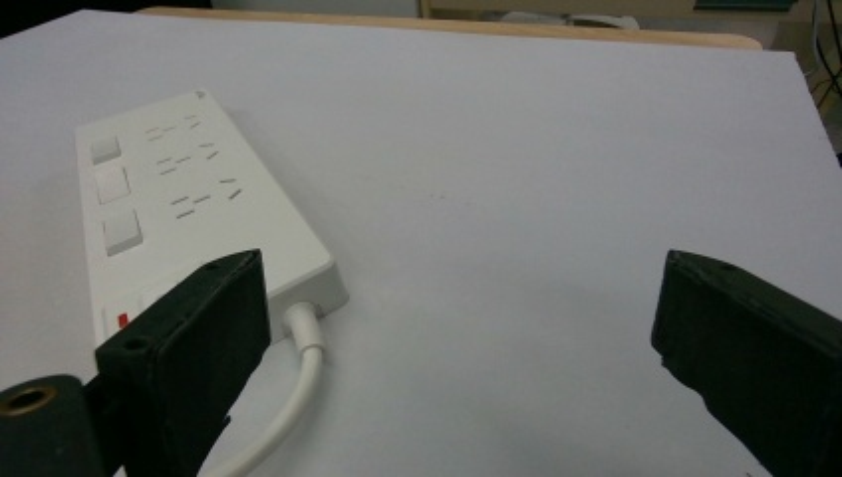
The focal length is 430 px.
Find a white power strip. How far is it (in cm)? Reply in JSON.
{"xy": [185, 201], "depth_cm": 20.2}
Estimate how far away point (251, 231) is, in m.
0.182
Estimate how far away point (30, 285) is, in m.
0.204
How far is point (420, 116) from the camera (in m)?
0.293
